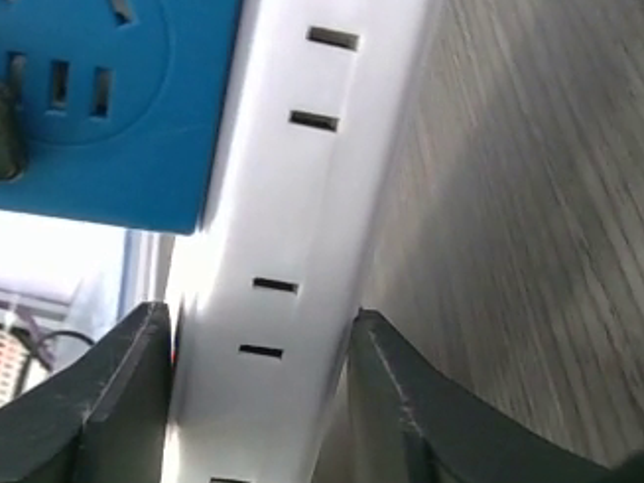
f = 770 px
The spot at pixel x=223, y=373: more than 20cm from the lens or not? no
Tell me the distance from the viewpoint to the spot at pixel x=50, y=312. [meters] It's 0.716m away.
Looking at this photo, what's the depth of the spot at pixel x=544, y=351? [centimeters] Depth: 15.3cm.
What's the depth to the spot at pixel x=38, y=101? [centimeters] About 10.6cm from the camera.
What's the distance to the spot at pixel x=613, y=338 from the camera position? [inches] Somewhere near 5.4in.
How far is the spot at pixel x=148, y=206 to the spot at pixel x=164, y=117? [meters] About 0.015m.
